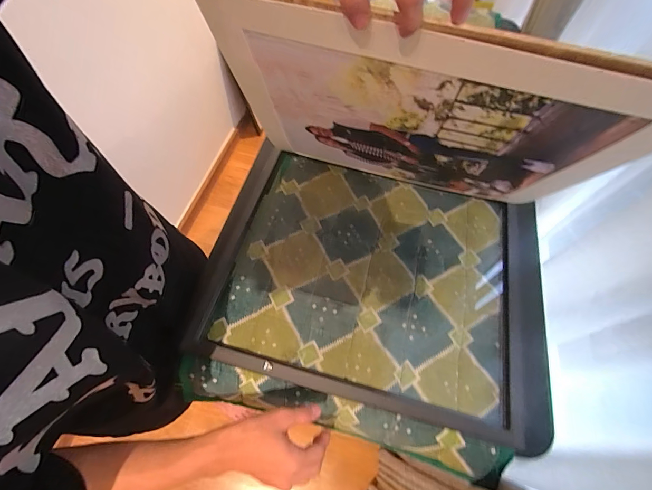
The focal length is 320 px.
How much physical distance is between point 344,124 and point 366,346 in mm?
337

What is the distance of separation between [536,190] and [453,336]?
0.873ft

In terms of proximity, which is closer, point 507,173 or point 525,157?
point 525,157

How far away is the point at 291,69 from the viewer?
1.200 feet

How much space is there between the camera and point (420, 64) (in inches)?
11.80

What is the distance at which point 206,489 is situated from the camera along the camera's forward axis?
104.6cm

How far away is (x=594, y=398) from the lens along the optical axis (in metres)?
0.480

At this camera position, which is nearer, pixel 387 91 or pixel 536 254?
pixel 387 91

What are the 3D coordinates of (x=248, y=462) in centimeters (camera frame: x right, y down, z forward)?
(-8.6, 24.2, 36.2)

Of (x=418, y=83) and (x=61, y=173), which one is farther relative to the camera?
(x=418, y=83)

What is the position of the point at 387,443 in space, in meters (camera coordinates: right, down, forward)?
(0.097, 0.311, 0.508)

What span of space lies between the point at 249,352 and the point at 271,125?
0.368 metres

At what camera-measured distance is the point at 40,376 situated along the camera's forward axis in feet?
0.706

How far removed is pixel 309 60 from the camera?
34.0cm

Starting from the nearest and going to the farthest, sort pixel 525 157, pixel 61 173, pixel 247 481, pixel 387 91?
1. pixel 61 173
2. pixel 387 91
3. pixel 525 157
4. pixel 247 481

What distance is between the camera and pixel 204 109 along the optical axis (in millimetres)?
1292

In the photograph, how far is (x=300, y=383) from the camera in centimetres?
47.3

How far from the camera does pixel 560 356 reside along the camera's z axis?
0.529 m

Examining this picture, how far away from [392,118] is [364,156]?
6.13 inches

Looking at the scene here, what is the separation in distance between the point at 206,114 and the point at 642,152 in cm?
135.6

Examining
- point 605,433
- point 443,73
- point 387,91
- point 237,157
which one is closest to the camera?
point 443,73

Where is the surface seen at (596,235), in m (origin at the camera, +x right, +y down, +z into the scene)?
(0.433, -0.016, 0.519)

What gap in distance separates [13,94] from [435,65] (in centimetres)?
32.3
